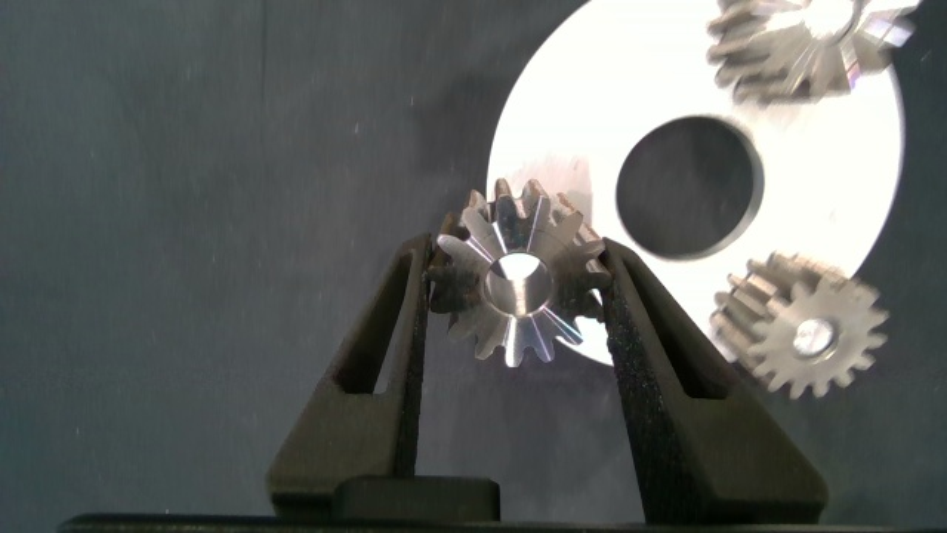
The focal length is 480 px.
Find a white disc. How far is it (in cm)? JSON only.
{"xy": [616, 79], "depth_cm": 15.6}
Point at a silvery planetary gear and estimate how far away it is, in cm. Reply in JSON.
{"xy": [521, 274], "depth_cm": 11.8}
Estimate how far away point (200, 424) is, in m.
0.204
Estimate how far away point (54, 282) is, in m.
0.186
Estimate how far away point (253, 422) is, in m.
0.203
